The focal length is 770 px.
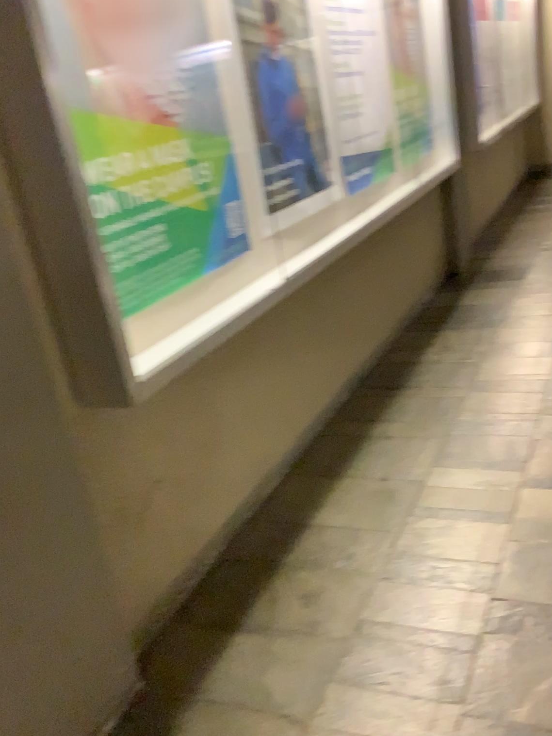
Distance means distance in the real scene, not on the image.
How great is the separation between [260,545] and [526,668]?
0.98m

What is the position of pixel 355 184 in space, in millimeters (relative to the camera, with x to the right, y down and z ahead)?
(375, -863, 3669)

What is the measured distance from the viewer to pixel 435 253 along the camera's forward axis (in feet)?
16.4

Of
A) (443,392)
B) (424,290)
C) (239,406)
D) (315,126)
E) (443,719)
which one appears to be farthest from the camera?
(424,290)

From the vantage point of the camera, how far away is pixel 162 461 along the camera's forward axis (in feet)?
7.34

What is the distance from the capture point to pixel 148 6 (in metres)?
2.13

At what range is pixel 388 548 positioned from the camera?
7.96 ft

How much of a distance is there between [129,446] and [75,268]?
1.76 feet

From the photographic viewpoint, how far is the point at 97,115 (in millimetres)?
1928

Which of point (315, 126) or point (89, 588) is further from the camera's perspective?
point (315, 126)

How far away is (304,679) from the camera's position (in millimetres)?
1932

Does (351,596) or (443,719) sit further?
(351,596)

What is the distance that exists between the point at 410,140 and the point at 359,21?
35.5 inches

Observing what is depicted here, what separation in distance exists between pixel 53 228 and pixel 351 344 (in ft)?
6.98

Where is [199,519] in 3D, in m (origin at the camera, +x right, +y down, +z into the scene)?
(-0.24, 0.48, 2.42)

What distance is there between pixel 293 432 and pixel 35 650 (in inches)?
62.9

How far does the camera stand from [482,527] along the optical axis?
2.45m

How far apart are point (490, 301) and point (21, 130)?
3577 millimetres

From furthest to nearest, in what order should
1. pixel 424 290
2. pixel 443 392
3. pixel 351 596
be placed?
pixel 424 290 → pixel 443 392 → pixel 351 596

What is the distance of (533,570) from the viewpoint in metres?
2.19

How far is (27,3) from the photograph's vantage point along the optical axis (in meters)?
1.61

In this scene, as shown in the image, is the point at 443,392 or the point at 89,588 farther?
the point at 443,392

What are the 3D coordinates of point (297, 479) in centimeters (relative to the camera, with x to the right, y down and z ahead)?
(8, 43, 294)
